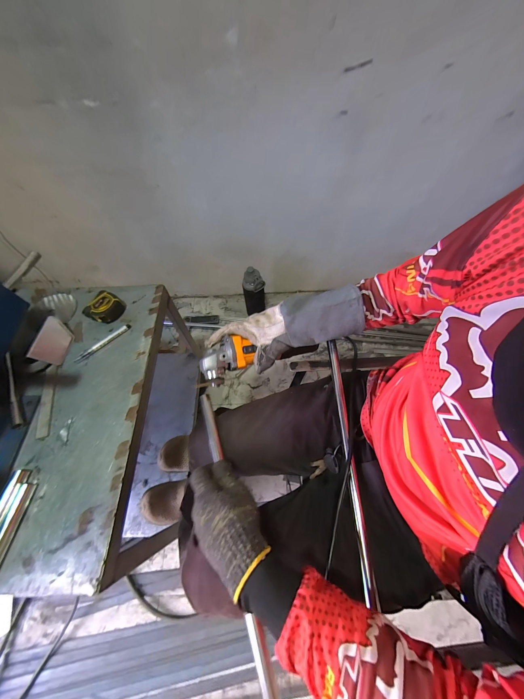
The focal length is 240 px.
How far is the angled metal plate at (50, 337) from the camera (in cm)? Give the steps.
Edges: (58, 319), (36, 361)
True size ≈ 10.6 cm
Size in the image = sqrt((58 - 36)^2 + (361 - 319)^2) = 47 px
Distance from the camera = focal length * true size / size in the image = 240 * 10.6 / 47 = 54.1 cm
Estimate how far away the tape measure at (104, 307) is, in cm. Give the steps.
Edges: (114, 294), (93, 321)
True size ≈ 8.3 cm
Size in the image = sqrt((114 - 93)^2 + (321 - 294)^2) = 34 px
Distance from the camera = focal length * true size / size in the image = 240 * 8.3 / 34 = 58.6 cm
